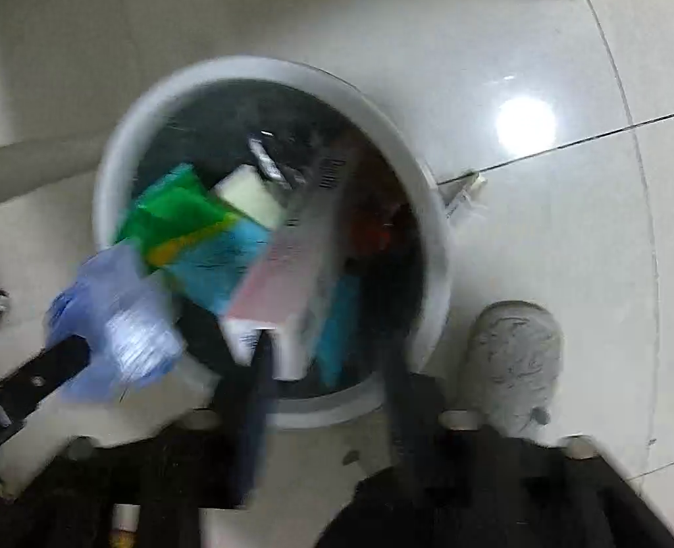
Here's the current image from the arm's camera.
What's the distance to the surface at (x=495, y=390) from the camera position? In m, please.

0.451 meters

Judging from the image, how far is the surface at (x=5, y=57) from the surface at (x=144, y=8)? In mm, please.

424 millimeters

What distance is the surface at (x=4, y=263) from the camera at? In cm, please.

69.2 centimeters

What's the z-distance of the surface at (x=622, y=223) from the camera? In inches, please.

16.2 inches

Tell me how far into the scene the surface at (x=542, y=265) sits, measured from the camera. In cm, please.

45.6 centimeters

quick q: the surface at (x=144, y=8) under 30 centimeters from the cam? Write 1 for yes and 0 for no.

0

